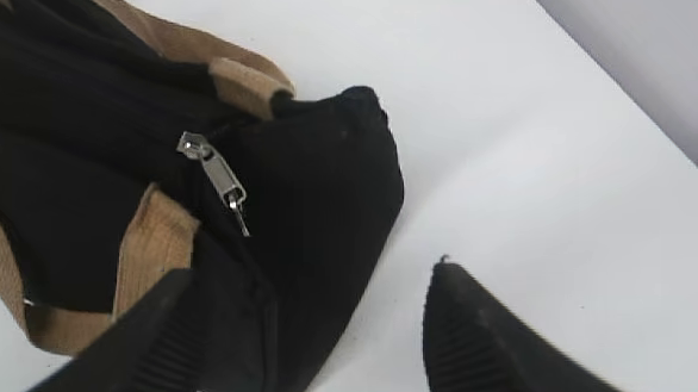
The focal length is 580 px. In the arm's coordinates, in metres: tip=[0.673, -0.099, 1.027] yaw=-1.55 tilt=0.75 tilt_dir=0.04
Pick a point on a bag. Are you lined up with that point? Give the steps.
Bag: pixel (119, 148)
Going straight down, the gripper lands at: (316, 360)
Error right in the image ≈ -0.104 m
Error up in the image ≈ 0.109 m
Image right, in the arm's axes = (cos(yaw), sin(yaw)) = (cos(-1.55), sin(-1.55)) = (0.021, -1.000)
Image up, in the arm's axes = (-sin(yaw), cos(yaw)) = (1.000, 0.021)
Move = error right * image right + error up * image up = -0.104 * (0.021, -1.000) + 0.109 * (1.000, 0.021) = (0.107, 0.106) m
Goal = tip + move = (0.673, -0.099) + (0.107, 0.106) = (0.780, 0.007) m
Length of the move = sqrt(0.107^2 + 0.106^2) = 0.151 m
Lined up (within 0.02 m)? 0.151 >= 0.02, so no
